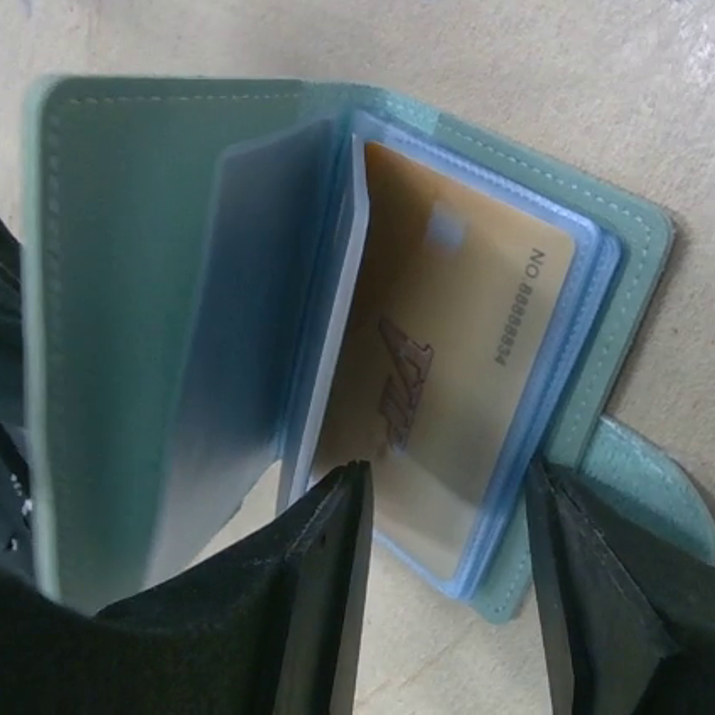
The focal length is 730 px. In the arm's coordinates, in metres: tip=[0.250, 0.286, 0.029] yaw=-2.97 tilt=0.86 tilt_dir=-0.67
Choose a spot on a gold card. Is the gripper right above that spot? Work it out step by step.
Gold card: pixel (442, 363)
Spot straight below the gripper: (495, 476)
Gap right in the image ≈ -0.012 m
Gap up in the image ≈ 0.023 m
Image right, in the arm's axes = (cos(yaw), sin(yaw)) = (cos(-2.97), sin(-2.97)) = (-0.985, -0.171)
Image up, in the arm's axes = (-sin(yaw), cos(yaw)) = (0.171, -0.985)
Move = gap right · image right + gap up · image up = -0.012 · (-0.985, -0.171) + 0.023 · (0.171, -0.985) = (0.016, -0.021) m
New position = tip + move = (0.250, 0.286) + (0.016, -0.021) = (0.266, 0.265) m
Length of the move = √(0.016² + (-0.021)²) = 0.026 m
Lined up (within 0.02 m)? 0.026 ≥ 0.02, so no
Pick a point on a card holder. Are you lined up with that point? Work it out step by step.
Card holder: pixel (105, 193)
Spot straight below the gripper: (495, 476)
Gap right in the image ≈ -0.016 m
Gap up in the image ≈ 0.059 m
Image right, in the arm's axes = (cos(yaw), sin(yaw)) = (cos(-2.97), sin(-2.97)) = (-0.985, -0.171)
Image up, in the arm's axes = (-sin(yaw), cos(yaw)) = (0.171, -0.985)
Move = gap right · image right + gap up · image up = -0.016 · (-0.985, -0.171) + 0.059 · (0.171, -0.985) = (0.026, -0.055) m
New position = tip + move = (0.250, 0.286) + (0.026, -0.055) = (0.276, 0.231) m
Length of the move = √(0.026² + (-0.055)²) = 0.061 m
Lined up (within 0.02 m)? 0.061 ≥ 0.02, so no
